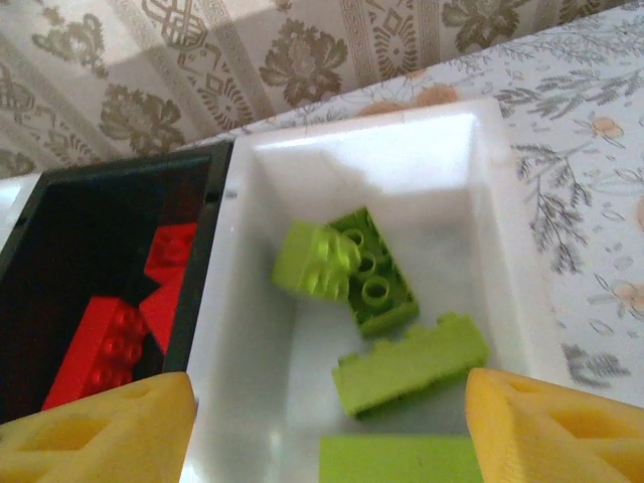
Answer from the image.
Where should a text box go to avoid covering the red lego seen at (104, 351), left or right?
Right
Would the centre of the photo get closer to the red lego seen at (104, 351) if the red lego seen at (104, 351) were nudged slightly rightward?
Yes
